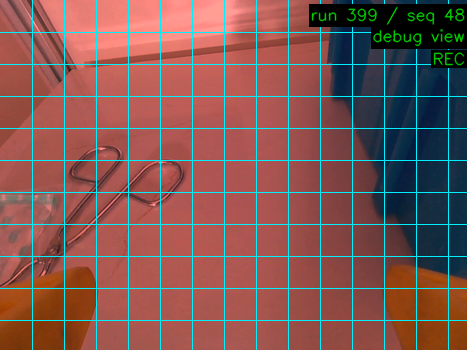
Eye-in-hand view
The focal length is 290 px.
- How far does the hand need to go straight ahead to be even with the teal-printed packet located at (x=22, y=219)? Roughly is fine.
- Moving straight along its axis, the tool tip reaches the level of the teal-printed packet located at (x=22, y=219) after 109mm.
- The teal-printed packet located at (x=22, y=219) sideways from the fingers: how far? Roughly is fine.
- Lining my fingers up with the teal-printed packet located at (x=22, y=219) takes a sideways move of 163mm to the left.
